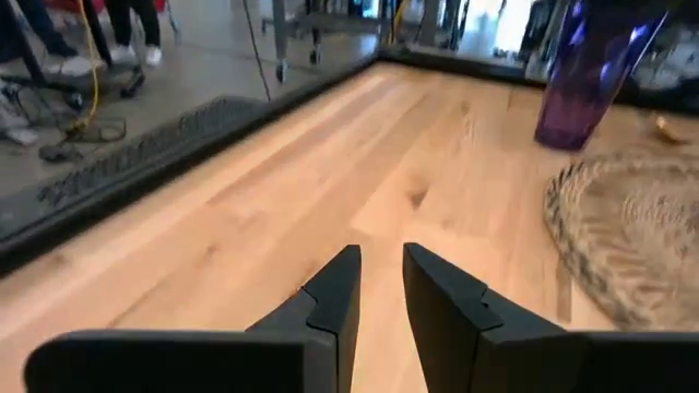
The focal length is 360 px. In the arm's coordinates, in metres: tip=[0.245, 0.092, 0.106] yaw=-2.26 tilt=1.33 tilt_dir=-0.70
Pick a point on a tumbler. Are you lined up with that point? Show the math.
Tumbler: at (609, 27)
Where the gripper would land if it went straight down: below the picture
Gap right in the picture ≈ 0.250 m
Gap up in the picture ≈ 0.313 m
Picture right, in the arm's axes = (cos(yaw), sin(yaw)) = (cos(-2.26), sin(-2.26)) = (-0.636, -0.772)
Picture up, in the arm's axes = (-sin(yaw), cos(yaw)) = (0.772, -0.636)
Move = gap right · picture right + gap up · picture up = 0.250 · (-0.636, -0.772) + 0.313 · (0.772, -0.636) = (0.083, -0.392) m
New position = tip + move = (0.245, 0.092) + (0.083, -0.392) = (0.328, -0.300) m
Length of the move = √(0.083² + (-0.392)²) = 0.401 m
Lined up (within 0.02 m)? 0.401 ≥ 0.02, so no
